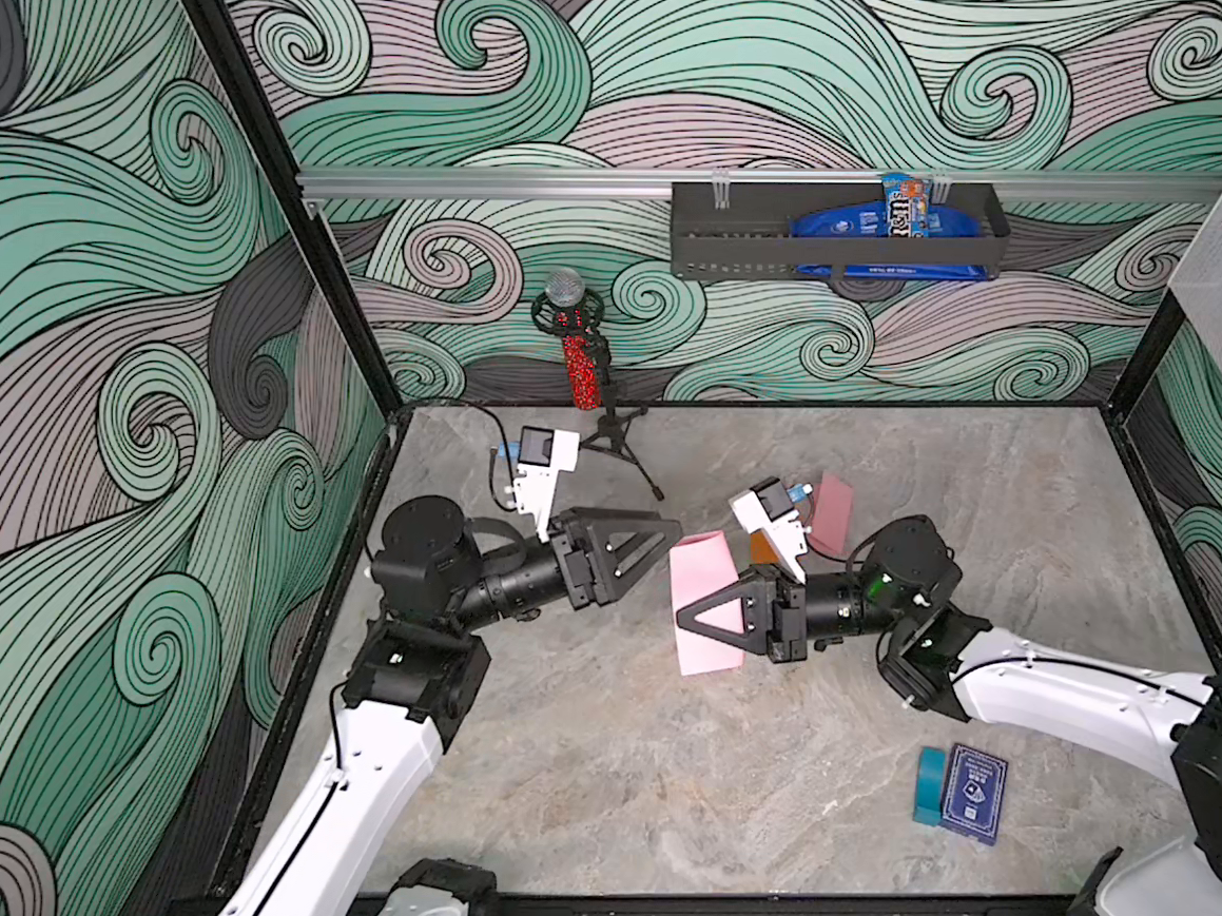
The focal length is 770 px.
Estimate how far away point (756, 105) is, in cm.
91.5
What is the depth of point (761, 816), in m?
0.833
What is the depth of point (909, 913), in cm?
78.1
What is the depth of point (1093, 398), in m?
1.275
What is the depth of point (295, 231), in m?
1.005
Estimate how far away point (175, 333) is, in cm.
78.5
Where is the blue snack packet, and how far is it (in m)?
(907, 212), 0.917 m
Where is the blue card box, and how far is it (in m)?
(977, 780), 0.839 m
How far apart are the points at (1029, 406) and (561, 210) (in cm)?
79.2
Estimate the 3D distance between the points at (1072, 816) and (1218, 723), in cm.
41.9
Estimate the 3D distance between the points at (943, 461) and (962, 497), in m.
0.072
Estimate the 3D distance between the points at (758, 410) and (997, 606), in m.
0.472
